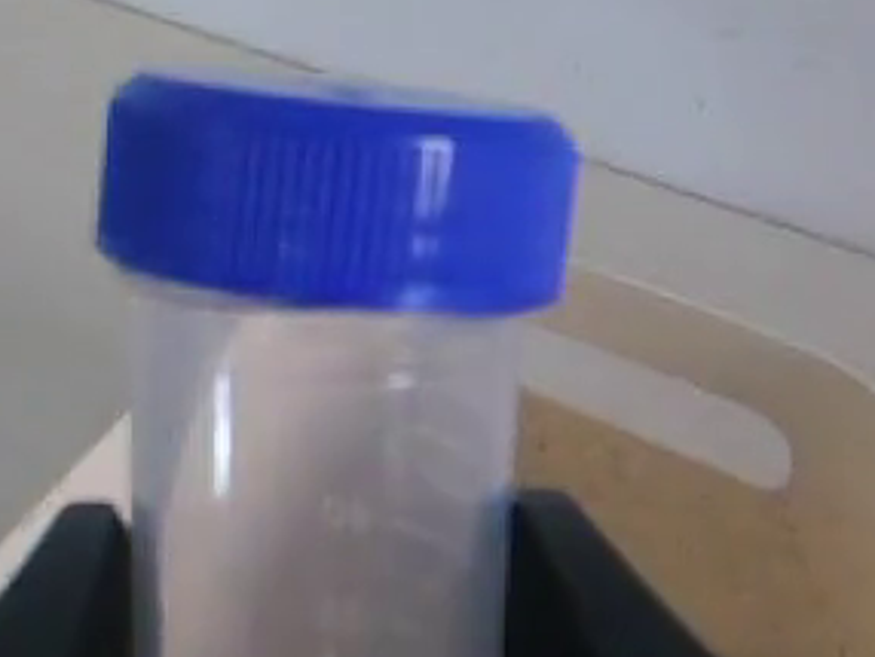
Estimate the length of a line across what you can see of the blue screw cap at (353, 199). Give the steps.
Actual size: about 3.3 cm
Edge pixels: (101, 172), (572, 224)
Size in pixels = sqrt((572 - 101)^2 + (224 - 172)^2) = 474 px
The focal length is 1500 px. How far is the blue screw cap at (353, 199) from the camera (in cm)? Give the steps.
Distance from the camera = focal length * actual size / size in pixels = 1500 * 3.3 / 474 = 10.4 cm
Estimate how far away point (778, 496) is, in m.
0.367
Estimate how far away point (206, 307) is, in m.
0.101
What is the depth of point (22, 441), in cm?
55.5
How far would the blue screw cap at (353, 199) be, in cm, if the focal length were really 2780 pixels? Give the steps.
Distance from the camera = focal length * actual size / size in pixels = 2780 * 3.3 / 474 = 19.4 cm
